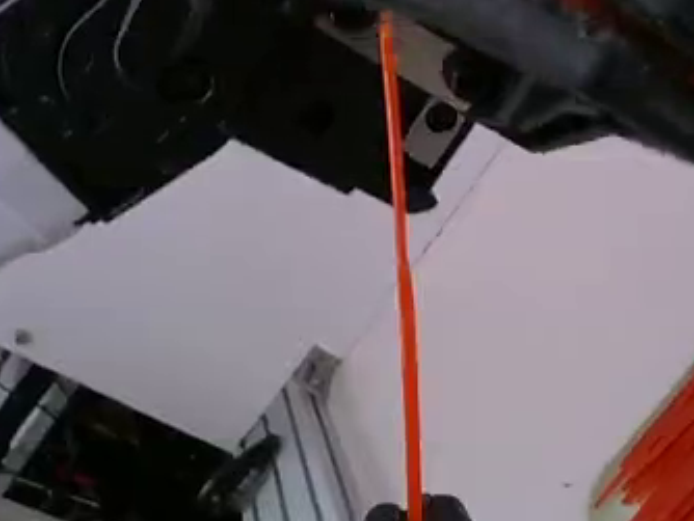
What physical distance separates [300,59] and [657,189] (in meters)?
0.542

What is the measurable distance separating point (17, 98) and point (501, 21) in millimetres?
169

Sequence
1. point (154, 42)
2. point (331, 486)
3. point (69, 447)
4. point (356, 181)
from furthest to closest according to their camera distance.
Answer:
point (69, 447) > point (331, 486) > point (356, 181) > point (154, 42)

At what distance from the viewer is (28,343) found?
0.830 metres

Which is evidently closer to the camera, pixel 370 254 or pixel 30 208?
pixel 30 208

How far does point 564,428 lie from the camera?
57.4cm

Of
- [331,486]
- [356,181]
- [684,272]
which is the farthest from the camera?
[331,486]

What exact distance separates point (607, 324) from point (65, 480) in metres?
1.575

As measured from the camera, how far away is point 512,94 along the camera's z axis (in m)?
0.117

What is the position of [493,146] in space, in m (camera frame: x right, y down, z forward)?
(0.154, -0.120, 0.845)

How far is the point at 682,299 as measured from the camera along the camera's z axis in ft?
1.770

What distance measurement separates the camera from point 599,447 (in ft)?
1.768

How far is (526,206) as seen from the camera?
2.478ft

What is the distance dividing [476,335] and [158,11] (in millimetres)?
623

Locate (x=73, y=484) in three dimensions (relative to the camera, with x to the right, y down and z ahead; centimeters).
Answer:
(-60.7, 50.1, 187.9)

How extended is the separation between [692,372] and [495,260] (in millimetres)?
279

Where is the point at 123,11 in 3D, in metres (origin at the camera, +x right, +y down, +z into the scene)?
(-0.051, -0.057, 0.189)

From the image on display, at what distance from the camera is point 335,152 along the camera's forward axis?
148mm

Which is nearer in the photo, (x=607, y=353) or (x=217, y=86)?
(x=217, y=86)

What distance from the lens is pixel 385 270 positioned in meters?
0.875

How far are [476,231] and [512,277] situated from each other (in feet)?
0.333

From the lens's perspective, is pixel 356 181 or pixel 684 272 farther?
pixel 684 272

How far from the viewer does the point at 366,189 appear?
0.154 m
